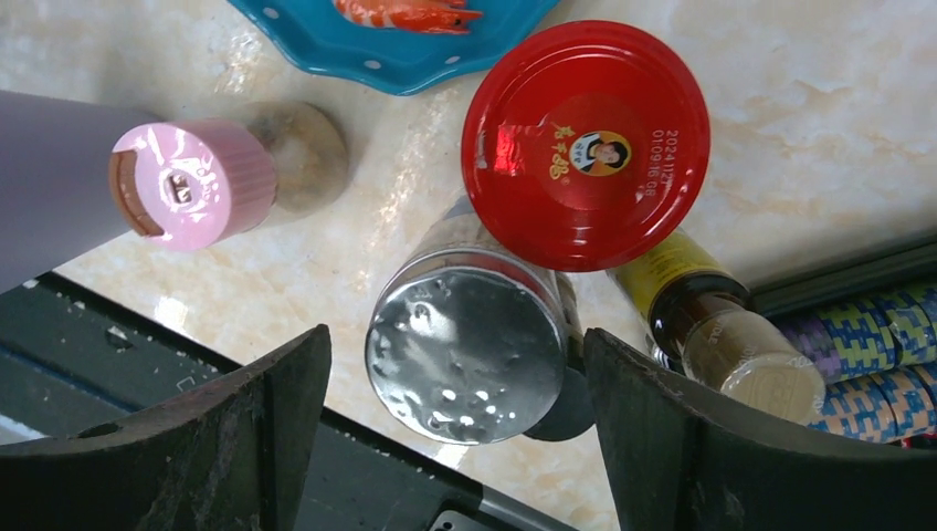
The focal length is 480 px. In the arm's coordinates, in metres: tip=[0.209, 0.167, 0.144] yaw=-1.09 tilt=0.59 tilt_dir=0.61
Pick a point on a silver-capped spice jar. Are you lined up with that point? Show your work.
Silver-capped spice jar: at (466, 332)
Where the gripper would land: (456, 334)
Error right in the image ~ 0.005 m
Error up in the image ~ 0.009 m
Image right, in the arm's axes = (cos(yaw), sin(yaw)) = (cos(-1.09), sin(-1.09)) = (0.462, -0.887)
Image up, in the arm's axes = (-sin(yaw), cos(yaw)) = (0.887, 0.462)
Move = error right * image right + error up * image up = 0.005 * (0.462, -0.887) + 0.009 * (0.887, 0.462) = (0.010, 0.000) m
New position = tip + move = (0.209, 0.167) + (0.010, 0.000) = (0.219, 0.167) m
Distance to move = sqrt(0.010**2 + 0.000**2) = 0.010 m
Lined up (within 0.02 m)? 0.010 < 0.02, so yes
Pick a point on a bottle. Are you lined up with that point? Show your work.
Bottle: at (212, 176)
Where the gripper would land: (456, 334)
Error right in the image ~ -0.088 m
Error up in the image ~ 0.045 m
Image right, in the arm's axes = (cos(yaw), sin(yaw)) = (cos(-1.09), sin(-1.09)) = (0.462, -0.887)
Image up, in the arm's axes = (-sin(yaw), cos(yaw)) = (0.887, 0.462)
Move = error right * image right + error up * image up = -0.088 * (0.462, -0.887) + 0.045 * (0.887, 0.462) = (-0.001, 0.099) m
New position = tip + move = (0.209, 0.167) + (-0.001, 0.099) = (0.208, 0.266) m
Distance to move = sqrt((-0.001)**2 + 0.099**2) = 0.099 m
Lined up (within 0.02 m)? 0.099 >= 0.02, so no
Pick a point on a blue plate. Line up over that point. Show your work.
Blue plate: at (395, 60)
Where the gripper would land: (456, 334)
Error right in the image ~ -0.042 m
Error up in the image ~ 0.094 m
Image right, in the arm's axes = (cos(yaw), sin(yaw)) = (cos(-1.09), sin(-1.09)) = (0.462, -0.887)
Image up, in the arm's axes = (-sin(yaw), cos(yaw)) = (0.887, 0.462)
Move = error right * image right + error up * image up = -0.042 * (0.462, -0.887) + 0.094 * (0.887, 0.462) = (0.064, 0.081) m
New position = tip + move = (0.209, 0.167) + (0.064, 0.081) = (0.273, 0.248) m
Distance to move = sqrt(0.064**2 + 0.081**2) = 0.103 m
Lined up before moving (within 0.02 m)? 0.103 >= 0.02, so no
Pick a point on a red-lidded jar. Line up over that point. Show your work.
Red-lidded jar: at (587, 129)
Where the gripper would land: (456, 334)
Error right in the image ~ 0.035 m
Error up in the image ~ 0.061 m
Image right, in the arm's axes = (cos(yaw), sin(yaw)) = (cos(-1.09), sin(-1.09)) = (0.462, -0.887)
Image up, in the arm's axes = (-sin(yaw), cos(yaw)) = (0.887, 0.462)
Move = error right * image right + error up * image up = 0.035 * (0.462, -0.887) + 0.061 * (0.887, 0.462) = (0.070, -0.003) m
New position = tip + move = (0.209, 0.167) + (0.070, -0.003) = (0.279, 0.164) m
Distance to move = sqrt(0.070**2 + (-0.003)**2) = 0.070 m
Lined up before moving (within 0.02 m)? 0.070 >= 0.02, so no
